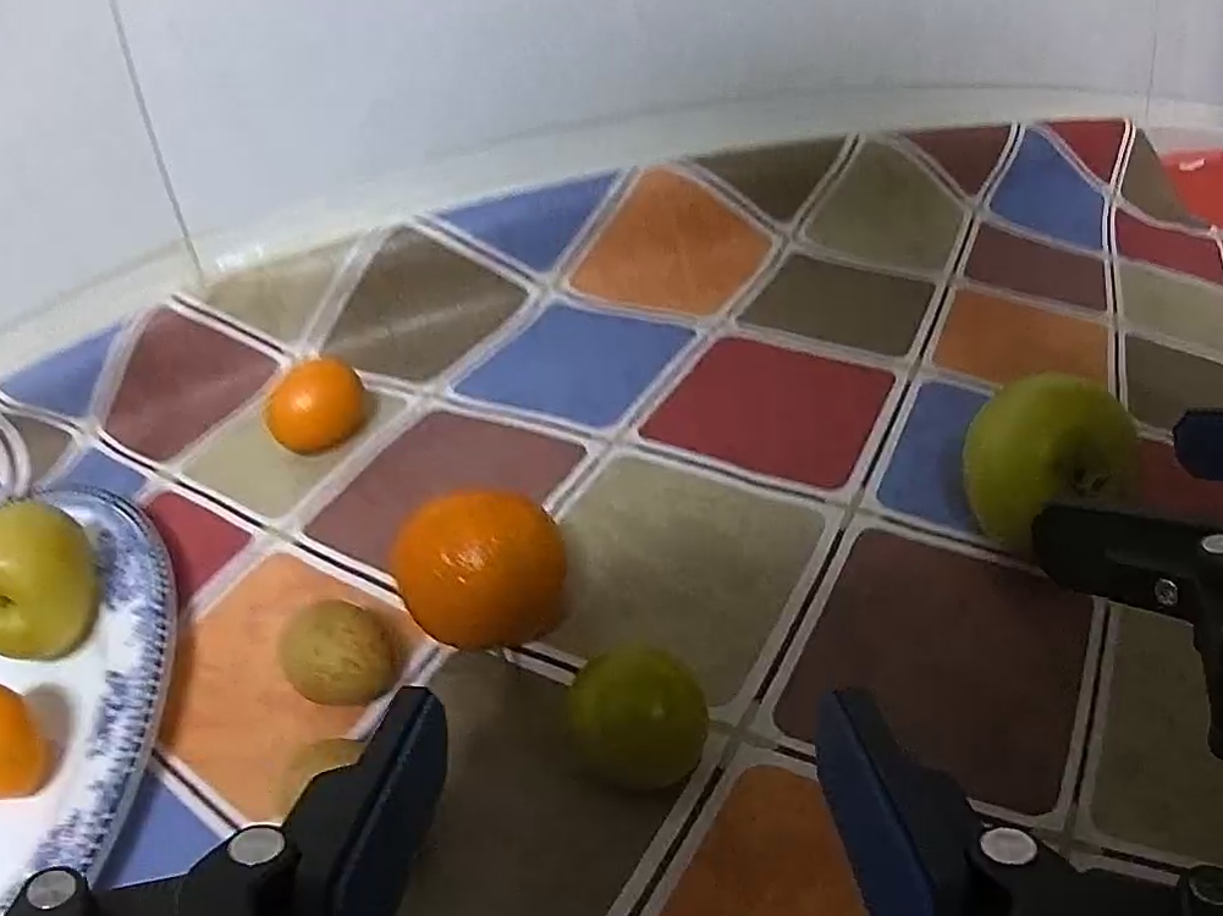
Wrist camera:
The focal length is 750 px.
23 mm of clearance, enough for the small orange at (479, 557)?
Nope.
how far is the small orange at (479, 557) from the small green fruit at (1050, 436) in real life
133 mm.
